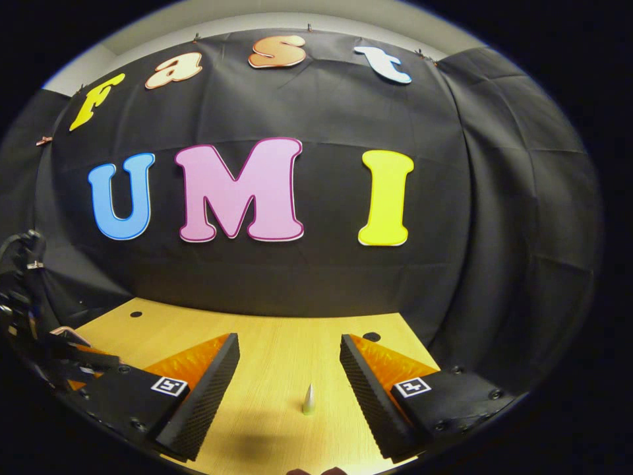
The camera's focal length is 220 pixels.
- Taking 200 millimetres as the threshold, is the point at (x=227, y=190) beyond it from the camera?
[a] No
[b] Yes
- b
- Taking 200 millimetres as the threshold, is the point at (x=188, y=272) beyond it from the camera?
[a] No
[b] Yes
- b
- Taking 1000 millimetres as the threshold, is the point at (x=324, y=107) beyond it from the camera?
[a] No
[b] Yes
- a
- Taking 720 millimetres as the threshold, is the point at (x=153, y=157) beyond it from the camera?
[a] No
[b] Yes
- a
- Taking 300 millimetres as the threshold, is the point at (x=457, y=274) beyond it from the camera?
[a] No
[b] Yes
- b
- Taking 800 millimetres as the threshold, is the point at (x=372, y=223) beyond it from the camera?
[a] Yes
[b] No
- b
